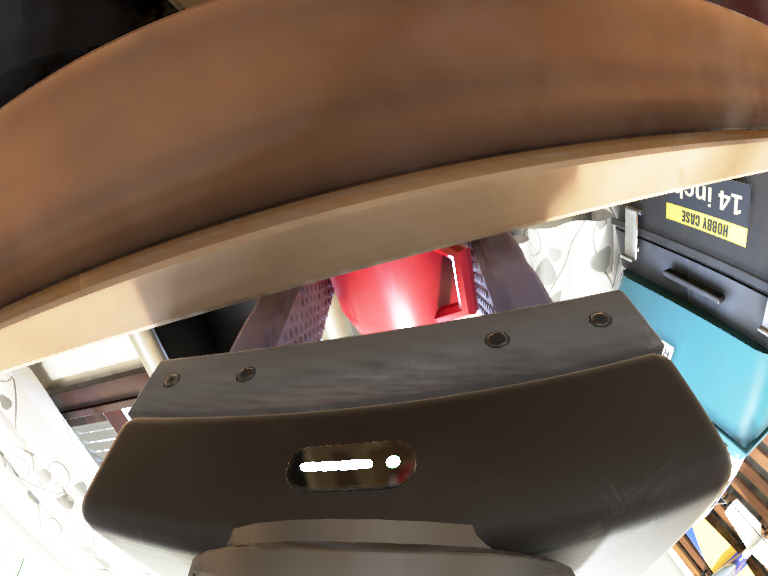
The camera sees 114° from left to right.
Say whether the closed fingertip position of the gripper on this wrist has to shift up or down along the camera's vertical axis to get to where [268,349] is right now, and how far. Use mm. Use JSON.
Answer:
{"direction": "down", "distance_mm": 41}

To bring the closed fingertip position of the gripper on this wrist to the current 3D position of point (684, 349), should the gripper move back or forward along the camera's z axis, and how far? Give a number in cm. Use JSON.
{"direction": "forward", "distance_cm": 21.3}

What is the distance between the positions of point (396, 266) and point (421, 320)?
0.083 ft

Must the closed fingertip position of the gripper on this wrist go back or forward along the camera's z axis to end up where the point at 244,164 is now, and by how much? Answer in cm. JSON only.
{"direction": "back", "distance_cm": 7.9}

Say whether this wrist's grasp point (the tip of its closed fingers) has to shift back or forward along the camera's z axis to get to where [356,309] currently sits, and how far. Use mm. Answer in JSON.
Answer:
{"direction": "back", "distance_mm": 32}

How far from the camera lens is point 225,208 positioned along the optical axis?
0.353 feet

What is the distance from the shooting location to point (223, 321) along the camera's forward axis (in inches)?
13.28

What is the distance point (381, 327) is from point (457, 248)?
0.05 metres

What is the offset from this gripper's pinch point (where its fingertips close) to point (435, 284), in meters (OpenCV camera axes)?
(0.014, 0.027, -0.040)

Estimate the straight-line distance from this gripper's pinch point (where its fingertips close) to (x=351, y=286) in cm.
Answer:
5.0

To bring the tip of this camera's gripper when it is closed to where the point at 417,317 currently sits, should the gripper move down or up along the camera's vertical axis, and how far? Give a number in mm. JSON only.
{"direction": "down", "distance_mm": 39}

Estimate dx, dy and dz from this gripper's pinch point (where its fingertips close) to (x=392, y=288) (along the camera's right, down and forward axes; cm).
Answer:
(-0.2, 2.8, -4.4)

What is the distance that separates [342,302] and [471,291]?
5.5 cm

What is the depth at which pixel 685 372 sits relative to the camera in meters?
0.39

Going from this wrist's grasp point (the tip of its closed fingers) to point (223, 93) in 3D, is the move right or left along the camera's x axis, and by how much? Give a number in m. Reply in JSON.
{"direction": "left", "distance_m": 0.051}

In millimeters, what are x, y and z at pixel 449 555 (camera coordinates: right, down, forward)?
(7, 27, 33)

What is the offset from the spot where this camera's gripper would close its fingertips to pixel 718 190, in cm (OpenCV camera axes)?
(37.1, -8.1, 12.7)

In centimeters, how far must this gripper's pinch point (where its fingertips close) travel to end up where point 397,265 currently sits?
5.2

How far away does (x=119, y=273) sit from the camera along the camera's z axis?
8.5 centimetres

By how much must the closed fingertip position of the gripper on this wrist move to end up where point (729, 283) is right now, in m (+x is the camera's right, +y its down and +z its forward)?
(0.394, 0.023, 0.138)
